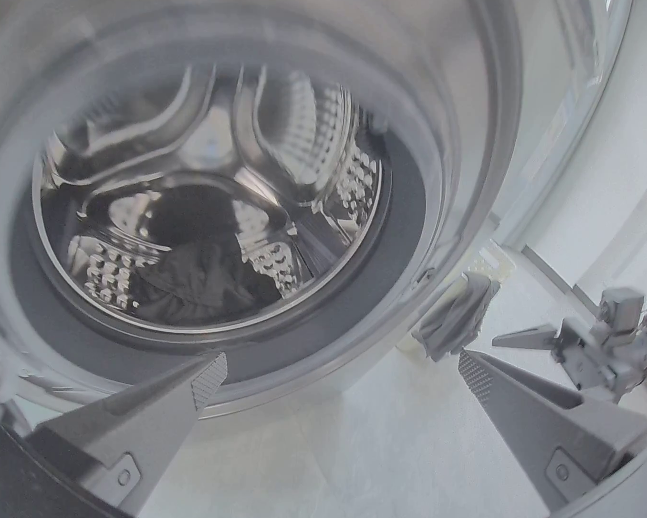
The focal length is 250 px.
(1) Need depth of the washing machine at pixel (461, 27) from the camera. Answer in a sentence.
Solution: The distance between the lens and the washing machine at pixel (461, 27) is 7.4 centimetres.
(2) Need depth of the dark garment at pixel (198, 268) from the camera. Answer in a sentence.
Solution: The distance between the lens and the dark garment at pixel (198, 268) is 37.3 centimetres.
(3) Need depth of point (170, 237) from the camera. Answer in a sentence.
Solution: The distance between the lens and point (170, 237) is 40.6 centimetres.
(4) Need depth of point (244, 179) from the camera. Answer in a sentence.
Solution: The distance between the lens and point (244, 179) is 41.0 centimetres.
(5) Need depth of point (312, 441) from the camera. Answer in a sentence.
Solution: The distance between the lens and point (312, 441) is 50.0 centimetres.
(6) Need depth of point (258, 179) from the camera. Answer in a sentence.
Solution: The distance between the lens and point (258, 179) is 42.2 centimetres.
